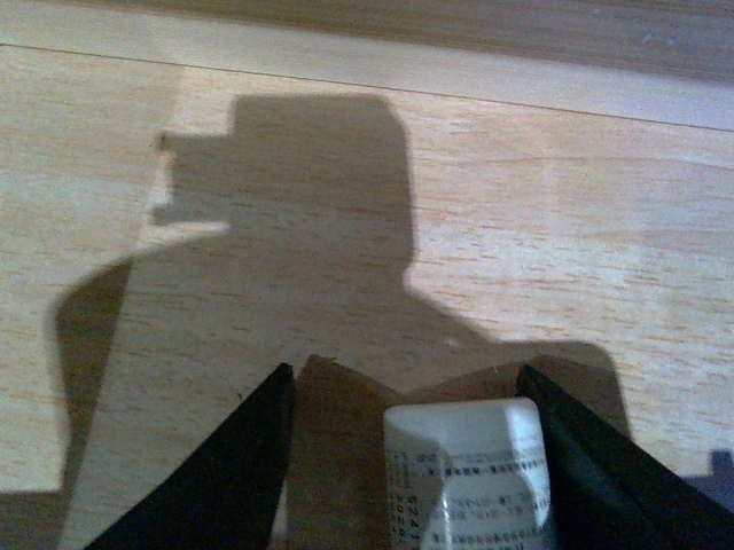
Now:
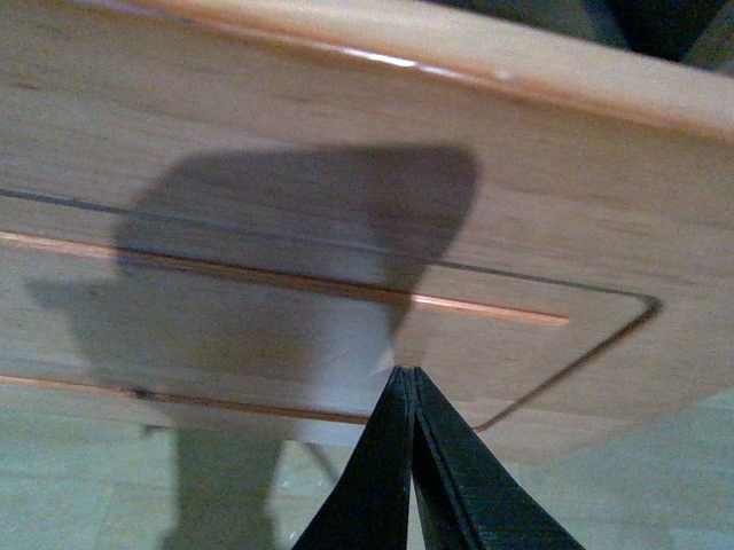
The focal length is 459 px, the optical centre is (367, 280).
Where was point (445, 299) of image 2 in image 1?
out of view
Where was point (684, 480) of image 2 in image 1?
out of view
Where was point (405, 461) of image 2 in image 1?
on the gripper
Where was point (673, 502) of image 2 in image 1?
out of view
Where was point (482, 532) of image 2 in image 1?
on the gripper
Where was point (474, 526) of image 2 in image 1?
on the gripper
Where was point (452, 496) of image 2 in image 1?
on the gripper
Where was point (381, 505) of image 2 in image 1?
on the gripper
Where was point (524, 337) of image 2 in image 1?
out of view
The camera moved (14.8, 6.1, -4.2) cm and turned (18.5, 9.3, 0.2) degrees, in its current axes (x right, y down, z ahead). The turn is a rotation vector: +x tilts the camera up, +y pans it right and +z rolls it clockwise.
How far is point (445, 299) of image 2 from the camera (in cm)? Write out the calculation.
Match in image 1: out of view, so can't triangulate
Depth ≈ 10.0 cm
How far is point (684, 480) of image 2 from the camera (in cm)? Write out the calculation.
Match in image 1: out of view, so can't triangulate
Depth ≈ 48.7 cm
